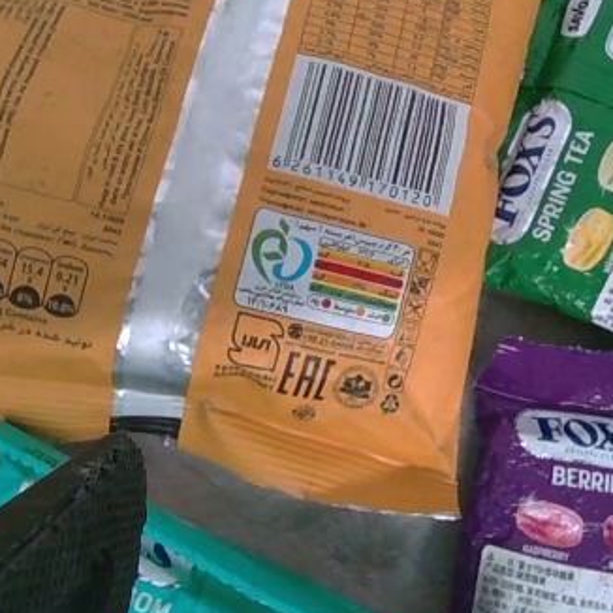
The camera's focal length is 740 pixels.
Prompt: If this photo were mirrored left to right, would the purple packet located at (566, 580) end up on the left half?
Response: yes

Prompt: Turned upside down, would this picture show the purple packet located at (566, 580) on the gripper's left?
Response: yes

